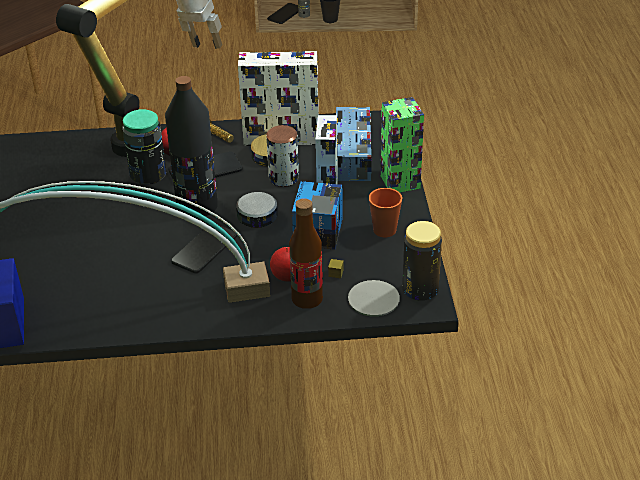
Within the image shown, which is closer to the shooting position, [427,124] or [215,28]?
[215,28]

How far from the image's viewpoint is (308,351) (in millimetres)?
2911

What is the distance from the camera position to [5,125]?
374.4 centimetres

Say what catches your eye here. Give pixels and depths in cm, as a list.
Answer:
- cup [385, 211]: 226.1 cm

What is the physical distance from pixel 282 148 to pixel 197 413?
2.467ft

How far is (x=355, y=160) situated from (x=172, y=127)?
16.46 inches

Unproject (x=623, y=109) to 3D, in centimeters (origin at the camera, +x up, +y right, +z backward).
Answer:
(43.3, 100.7, -374.8)

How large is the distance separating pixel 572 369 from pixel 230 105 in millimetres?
1557

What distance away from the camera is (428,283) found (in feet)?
7.001

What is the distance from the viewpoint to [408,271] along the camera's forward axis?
6.984 feet

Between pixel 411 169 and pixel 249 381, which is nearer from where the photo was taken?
pixel 411 169

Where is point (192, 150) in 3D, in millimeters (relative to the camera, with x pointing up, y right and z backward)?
(180, -256, -2267)

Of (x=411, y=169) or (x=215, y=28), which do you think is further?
(x=215, y=28)

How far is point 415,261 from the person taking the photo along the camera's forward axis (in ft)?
6.893

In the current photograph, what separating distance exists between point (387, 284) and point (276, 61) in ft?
1.914

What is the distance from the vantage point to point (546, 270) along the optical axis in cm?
313.6

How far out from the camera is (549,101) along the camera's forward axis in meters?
3.794

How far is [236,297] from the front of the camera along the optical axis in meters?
2.166
